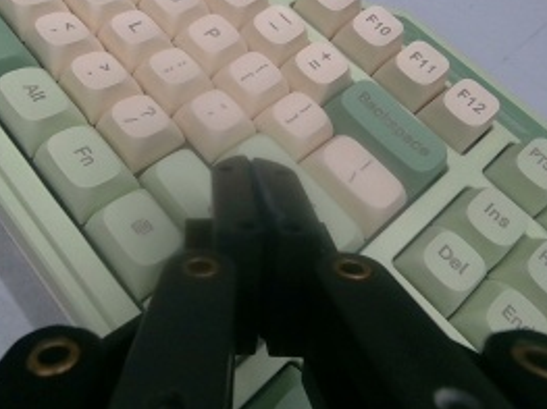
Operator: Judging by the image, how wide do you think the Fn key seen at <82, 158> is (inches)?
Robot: About 0.7 in across.
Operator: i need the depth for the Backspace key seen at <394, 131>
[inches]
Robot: Maybe 5.1 in.
